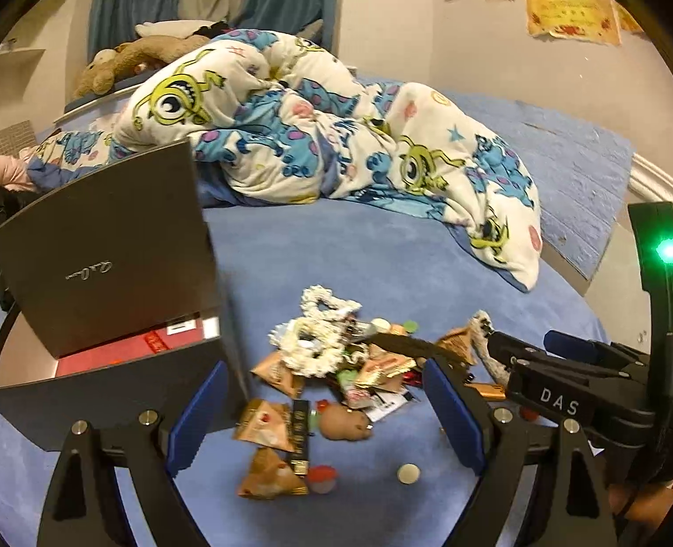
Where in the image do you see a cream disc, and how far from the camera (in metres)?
(408, 473), 0.186 metres

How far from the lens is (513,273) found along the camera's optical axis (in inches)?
16.77

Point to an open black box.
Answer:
(108,272)

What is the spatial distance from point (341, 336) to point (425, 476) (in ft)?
0.538

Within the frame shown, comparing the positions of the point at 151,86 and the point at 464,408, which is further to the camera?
the point at 151,86

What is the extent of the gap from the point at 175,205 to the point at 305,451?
27.2cm

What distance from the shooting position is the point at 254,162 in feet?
1.921

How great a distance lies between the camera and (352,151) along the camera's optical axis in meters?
0.675

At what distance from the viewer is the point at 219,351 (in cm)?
16.5

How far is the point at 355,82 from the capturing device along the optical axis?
699 mm

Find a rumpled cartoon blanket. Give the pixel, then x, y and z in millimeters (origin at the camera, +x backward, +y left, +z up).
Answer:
[315,135], at (-638, 50, 358)

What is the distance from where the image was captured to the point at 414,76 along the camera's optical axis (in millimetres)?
1071

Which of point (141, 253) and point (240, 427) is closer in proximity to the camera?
point (240, 427)

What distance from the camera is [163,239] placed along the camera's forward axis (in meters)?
0.251

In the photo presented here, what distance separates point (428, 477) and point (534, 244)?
0.480 m

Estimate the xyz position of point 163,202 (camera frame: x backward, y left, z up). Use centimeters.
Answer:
(-23.2, 17.7, 7.6)

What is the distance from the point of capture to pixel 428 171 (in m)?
0.688

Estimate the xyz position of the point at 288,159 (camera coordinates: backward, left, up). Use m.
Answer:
(-0.616, 0.115, 0.280)

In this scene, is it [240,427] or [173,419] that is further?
[240,427]

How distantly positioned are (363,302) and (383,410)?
0.554 feet

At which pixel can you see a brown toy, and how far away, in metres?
(344, 424), 0.207 metres
